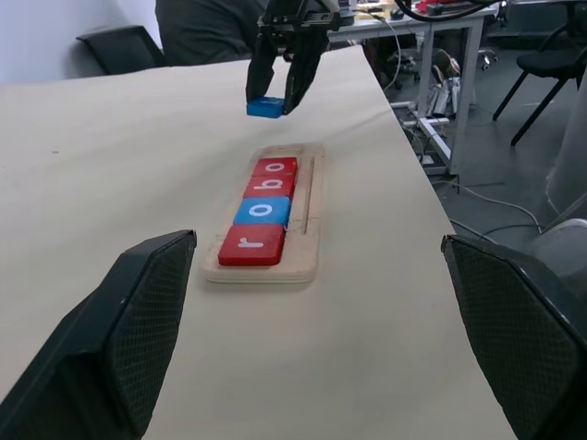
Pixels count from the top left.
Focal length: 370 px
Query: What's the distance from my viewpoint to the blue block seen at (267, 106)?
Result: 330 mm
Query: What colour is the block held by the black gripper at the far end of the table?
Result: Blue
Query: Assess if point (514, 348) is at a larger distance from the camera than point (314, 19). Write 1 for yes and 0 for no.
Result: 0
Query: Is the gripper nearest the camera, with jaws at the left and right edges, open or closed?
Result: Open
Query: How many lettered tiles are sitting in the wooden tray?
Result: Four
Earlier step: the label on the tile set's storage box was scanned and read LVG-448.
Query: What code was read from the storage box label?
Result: LVG-448
